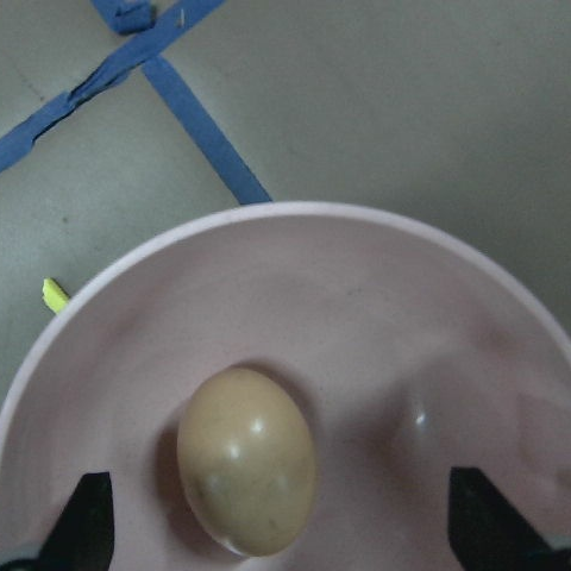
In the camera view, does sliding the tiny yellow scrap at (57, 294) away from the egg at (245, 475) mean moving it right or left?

left

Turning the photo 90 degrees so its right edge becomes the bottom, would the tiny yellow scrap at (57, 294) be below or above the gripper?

above

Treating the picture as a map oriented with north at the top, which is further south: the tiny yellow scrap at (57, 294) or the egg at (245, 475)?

the egg

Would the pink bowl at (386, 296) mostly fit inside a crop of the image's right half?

yes

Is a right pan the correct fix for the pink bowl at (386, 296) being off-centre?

yes

